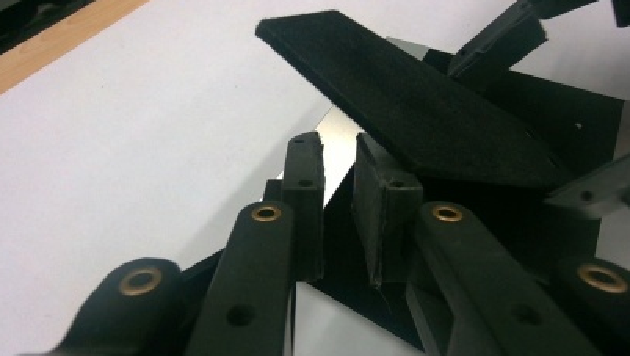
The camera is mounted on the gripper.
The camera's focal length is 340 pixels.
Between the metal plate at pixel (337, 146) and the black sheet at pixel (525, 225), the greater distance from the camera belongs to the metal plate.
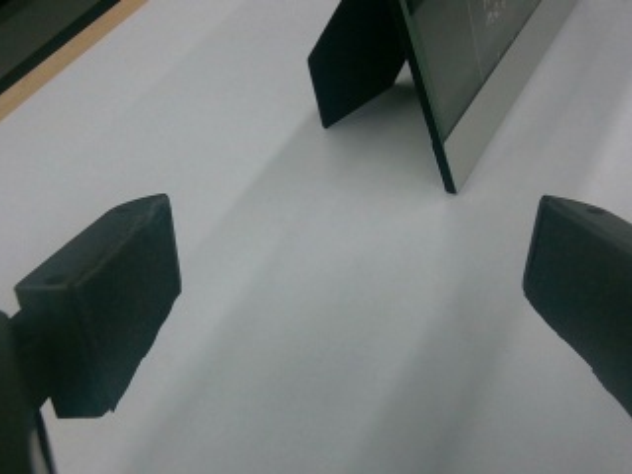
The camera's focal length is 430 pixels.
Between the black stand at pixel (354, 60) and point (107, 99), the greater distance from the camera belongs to point (107, 99).
